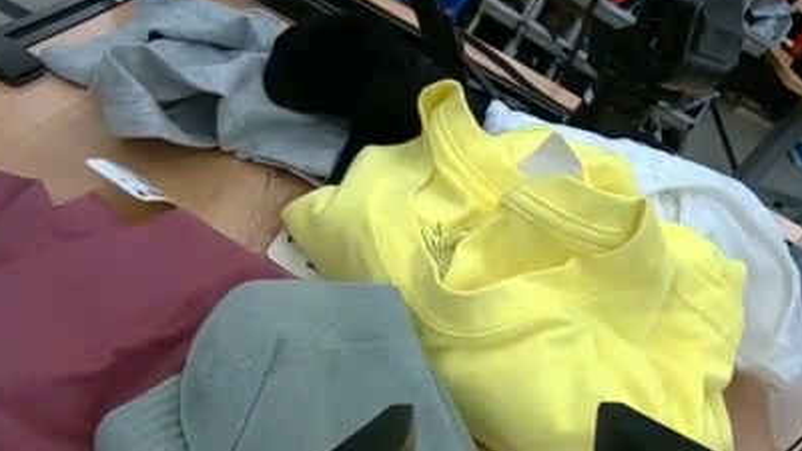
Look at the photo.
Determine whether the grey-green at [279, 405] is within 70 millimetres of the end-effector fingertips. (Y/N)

N.

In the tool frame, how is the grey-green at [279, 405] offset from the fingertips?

66 millimetres left, 51 millimetres down, 101 millimetres forward.

